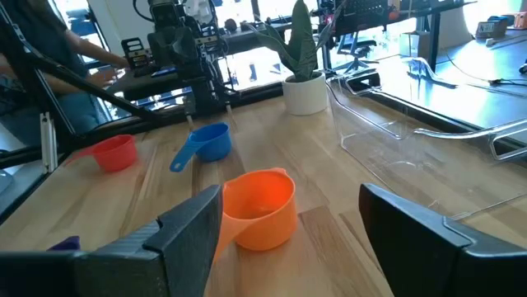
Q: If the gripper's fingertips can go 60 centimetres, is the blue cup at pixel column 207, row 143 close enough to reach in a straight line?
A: Yes.
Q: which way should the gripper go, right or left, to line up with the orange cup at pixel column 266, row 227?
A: Left.
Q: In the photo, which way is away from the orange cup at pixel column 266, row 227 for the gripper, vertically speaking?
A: Up.
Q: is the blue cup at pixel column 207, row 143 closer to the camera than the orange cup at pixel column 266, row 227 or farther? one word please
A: Farther.
